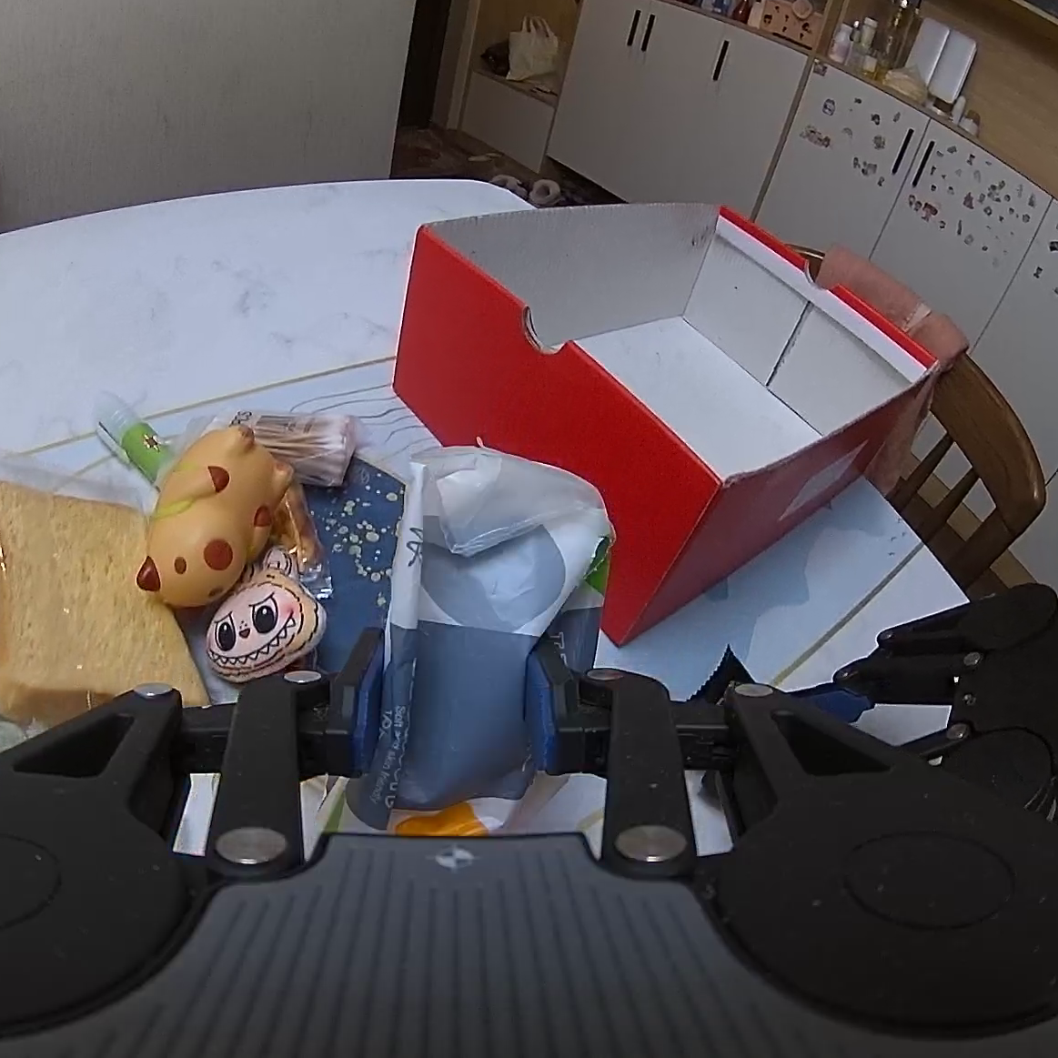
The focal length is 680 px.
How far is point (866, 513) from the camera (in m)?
0.413
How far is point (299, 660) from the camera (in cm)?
25.9
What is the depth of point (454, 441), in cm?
37.5
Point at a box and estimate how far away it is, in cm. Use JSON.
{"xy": [664, 353], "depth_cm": 49.9}
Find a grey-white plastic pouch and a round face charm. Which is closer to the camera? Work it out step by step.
Grey-white plastic pouch: at (502, 538), depth ≈ 13.7 cm
Round face charm: at (269, 620), depth ≈ 24.6 cm
Depths: 13.7 < 24.6
Answer: grey-white plastic pouch
